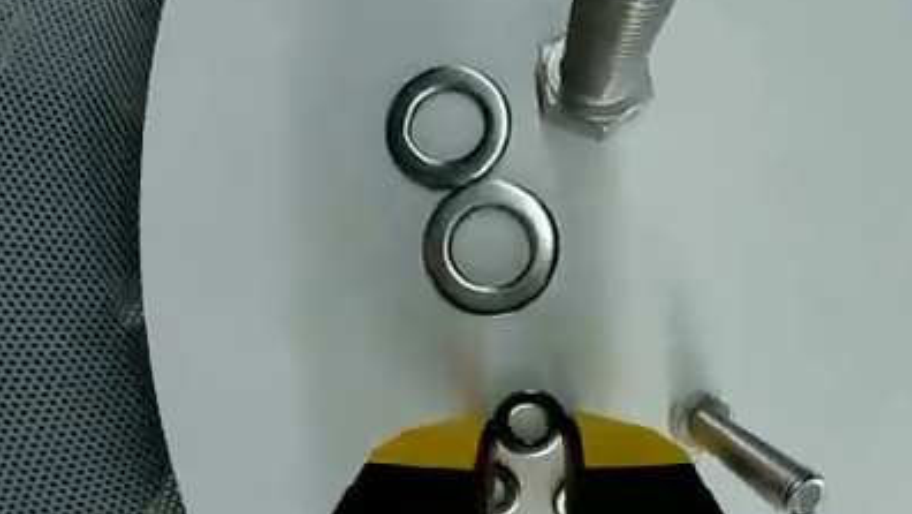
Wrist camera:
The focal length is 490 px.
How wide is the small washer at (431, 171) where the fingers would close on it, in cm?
About 3.6 cm across.
